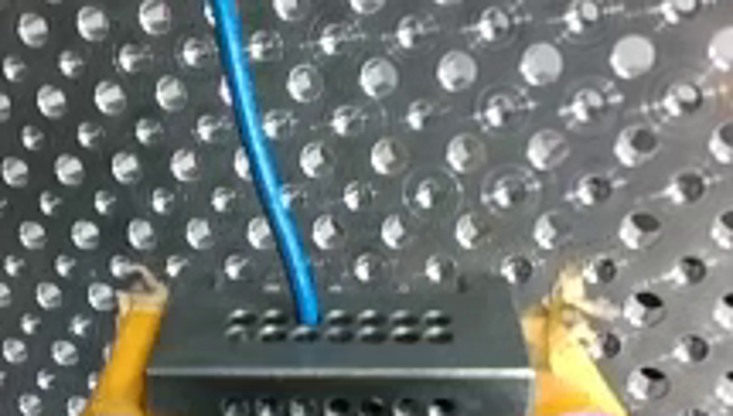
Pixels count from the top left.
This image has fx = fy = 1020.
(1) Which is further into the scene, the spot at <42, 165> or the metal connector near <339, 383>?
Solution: the spot at <42, 165>
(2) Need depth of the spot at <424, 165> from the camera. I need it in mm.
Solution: about 259mm
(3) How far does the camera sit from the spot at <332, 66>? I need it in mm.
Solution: about 260mm
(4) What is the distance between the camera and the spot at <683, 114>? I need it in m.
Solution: about 0.233m
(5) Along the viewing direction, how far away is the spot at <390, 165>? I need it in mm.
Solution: about 263mm
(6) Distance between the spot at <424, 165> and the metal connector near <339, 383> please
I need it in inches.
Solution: about 5.9in
